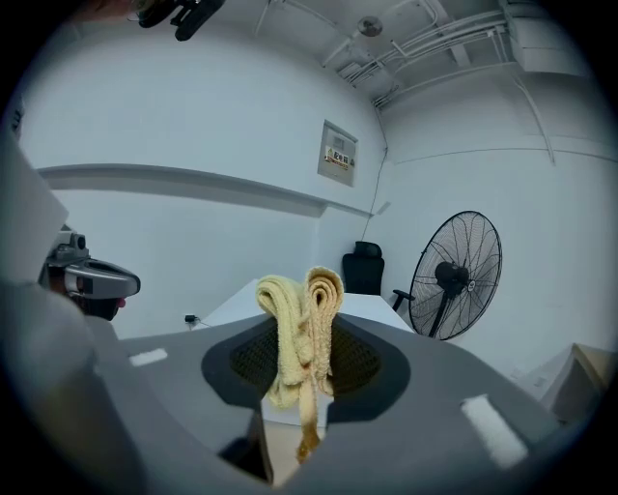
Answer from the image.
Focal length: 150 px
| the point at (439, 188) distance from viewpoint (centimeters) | 105.0 |
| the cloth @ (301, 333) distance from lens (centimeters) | 7.7 |
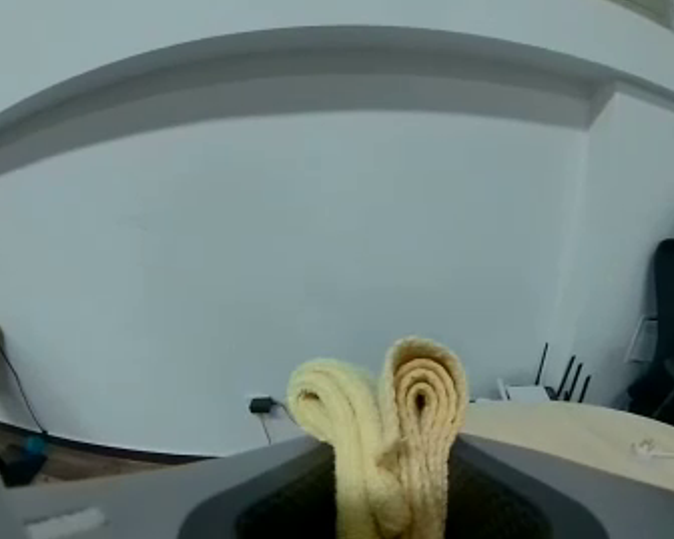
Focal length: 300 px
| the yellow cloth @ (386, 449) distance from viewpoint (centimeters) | 7.9 |
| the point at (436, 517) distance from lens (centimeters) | 7.6 |
